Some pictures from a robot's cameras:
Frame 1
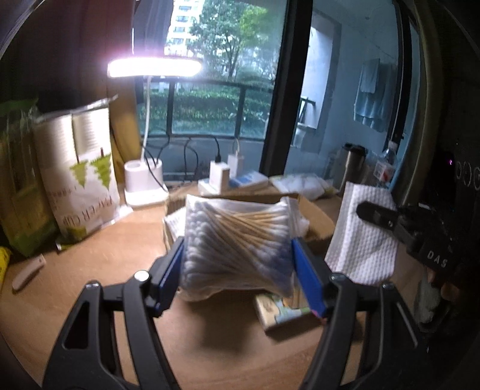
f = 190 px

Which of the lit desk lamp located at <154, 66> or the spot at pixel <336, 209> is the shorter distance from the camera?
the lit desk lamp located at <154, 66>
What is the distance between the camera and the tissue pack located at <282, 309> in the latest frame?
around 7.3 inches
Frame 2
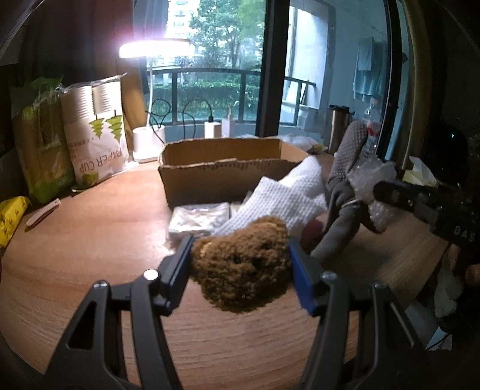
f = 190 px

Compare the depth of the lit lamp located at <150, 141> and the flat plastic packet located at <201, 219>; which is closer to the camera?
the flat plastic packet
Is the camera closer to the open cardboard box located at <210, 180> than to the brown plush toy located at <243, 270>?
no
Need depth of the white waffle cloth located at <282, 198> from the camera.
around 8.0 inches
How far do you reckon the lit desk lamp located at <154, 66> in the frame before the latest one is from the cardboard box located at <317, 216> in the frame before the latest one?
around 14.8 inches
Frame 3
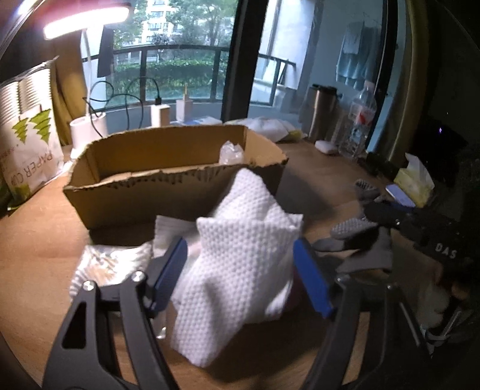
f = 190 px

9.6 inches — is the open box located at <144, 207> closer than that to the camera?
yes
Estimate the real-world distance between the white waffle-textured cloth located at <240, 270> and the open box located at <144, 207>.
around 4.8 inches
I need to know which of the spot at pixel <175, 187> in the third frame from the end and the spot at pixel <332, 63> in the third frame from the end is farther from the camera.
the spot at pixel <332, 63> in the third frame from the end
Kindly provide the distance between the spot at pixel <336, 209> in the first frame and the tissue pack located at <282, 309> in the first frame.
around 14.2 inches
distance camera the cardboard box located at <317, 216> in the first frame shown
around 12.5 inches
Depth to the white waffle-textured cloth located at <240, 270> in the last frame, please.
around 4.5 inches
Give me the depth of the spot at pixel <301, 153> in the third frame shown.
around 16.1 inches
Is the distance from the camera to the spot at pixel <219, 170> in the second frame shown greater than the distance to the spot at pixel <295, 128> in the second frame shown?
no
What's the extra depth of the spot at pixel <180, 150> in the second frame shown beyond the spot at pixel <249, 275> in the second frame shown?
around 10.4 inches
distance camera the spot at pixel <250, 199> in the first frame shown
around 13.0 inches
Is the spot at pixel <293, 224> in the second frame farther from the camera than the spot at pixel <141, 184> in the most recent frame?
yes
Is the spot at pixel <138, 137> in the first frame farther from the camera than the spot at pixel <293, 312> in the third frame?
yes
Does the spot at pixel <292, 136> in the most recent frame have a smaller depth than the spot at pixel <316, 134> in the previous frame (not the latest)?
yes
